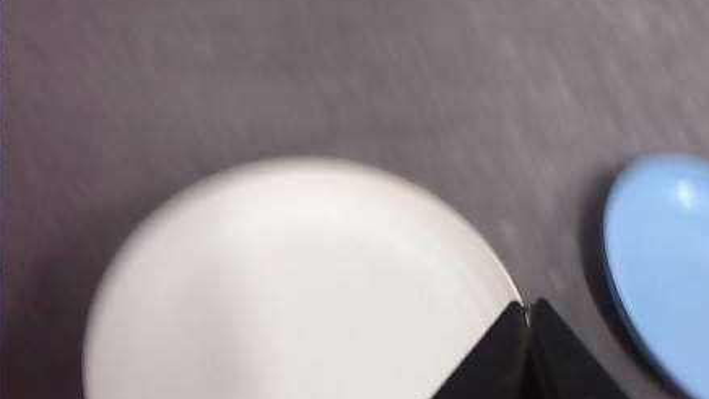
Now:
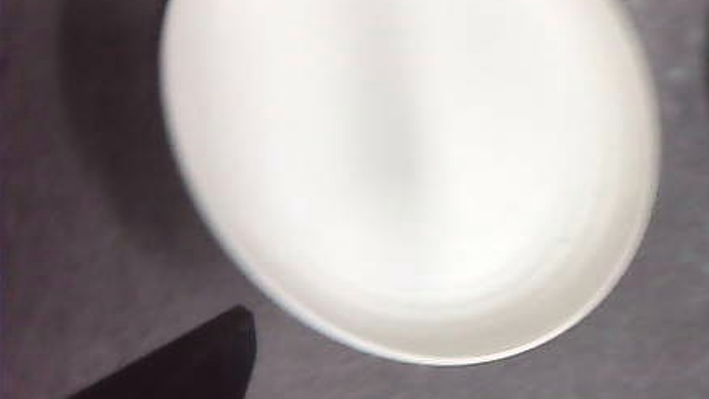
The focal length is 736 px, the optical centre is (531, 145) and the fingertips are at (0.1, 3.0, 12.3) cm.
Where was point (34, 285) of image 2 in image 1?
out of view
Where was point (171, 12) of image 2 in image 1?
[89, 342]
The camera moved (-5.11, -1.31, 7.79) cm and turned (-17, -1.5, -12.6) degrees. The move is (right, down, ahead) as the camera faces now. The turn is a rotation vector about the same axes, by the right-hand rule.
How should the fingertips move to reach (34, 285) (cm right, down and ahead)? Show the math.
In image 1: out of view, so can't triangulate
Depth by eye ≈ 21.7 cm
Right of the camera ≈ -14.5 cm
Down from the camera ≈ 4.1 cm
From the fingertips = (right, down, depth) - fingertips = (-14.5, 4.1, 21.7) - (0.1, 3.0, 12.3) = (-14.6, 1.1, 9.4) cm
Would closing now pinch that exact spot? no
